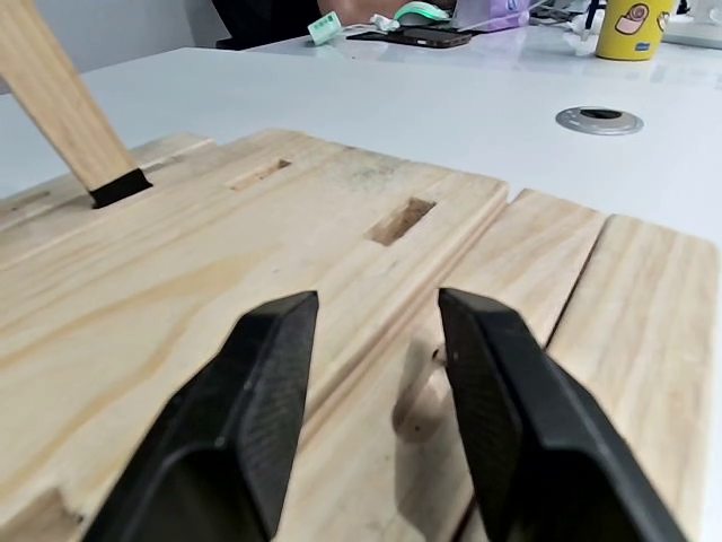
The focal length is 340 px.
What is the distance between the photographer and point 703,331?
0.101 m

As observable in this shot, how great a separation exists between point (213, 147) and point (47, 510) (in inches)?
7.90

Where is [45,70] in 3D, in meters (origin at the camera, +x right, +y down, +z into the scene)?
(-0.129, -0.089, 0.136)

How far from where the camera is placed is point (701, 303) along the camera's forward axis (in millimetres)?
108

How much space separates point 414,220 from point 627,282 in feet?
0.268

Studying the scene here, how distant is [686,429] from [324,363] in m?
0.090

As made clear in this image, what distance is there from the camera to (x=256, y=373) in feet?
0.201

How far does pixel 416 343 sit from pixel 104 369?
91 millimetres

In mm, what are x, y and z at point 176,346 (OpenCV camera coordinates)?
(-56, 17, 102)

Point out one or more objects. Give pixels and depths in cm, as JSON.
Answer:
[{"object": "board", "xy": [226, 260], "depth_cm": 13.0}]

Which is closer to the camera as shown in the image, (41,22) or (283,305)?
(283,305)

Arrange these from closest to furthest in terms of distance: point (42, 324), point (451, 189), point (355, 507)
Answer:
point (355, 507), point (42, 324), point (451, 189)

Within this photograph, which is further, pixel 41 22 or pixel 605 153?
pixel 605 153

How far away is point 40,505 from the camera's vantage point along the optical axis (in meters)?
0.075

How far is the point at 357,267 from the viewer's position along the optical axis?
0.122 meters

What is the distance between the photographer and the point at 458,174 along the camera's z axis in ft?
0.550

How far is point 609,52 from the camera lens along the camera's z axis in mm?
426

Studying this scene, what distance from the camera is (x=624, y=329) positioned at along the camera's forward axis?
0.102 metres
